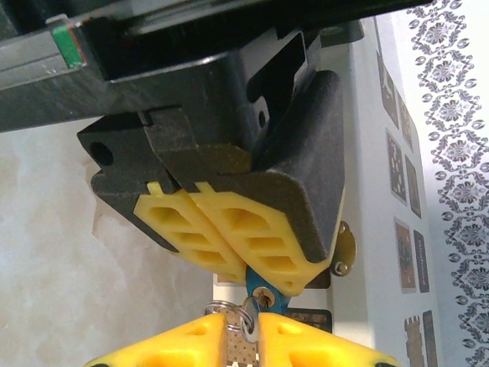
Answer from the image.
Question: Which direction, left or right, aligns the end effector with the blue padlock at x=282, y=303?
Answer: right

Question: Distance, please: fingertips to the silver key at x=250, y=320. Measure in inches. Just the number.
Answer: 0.6

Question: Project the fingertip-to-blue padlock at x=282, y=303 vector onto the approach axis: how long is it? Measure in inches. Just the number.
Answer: 0.7

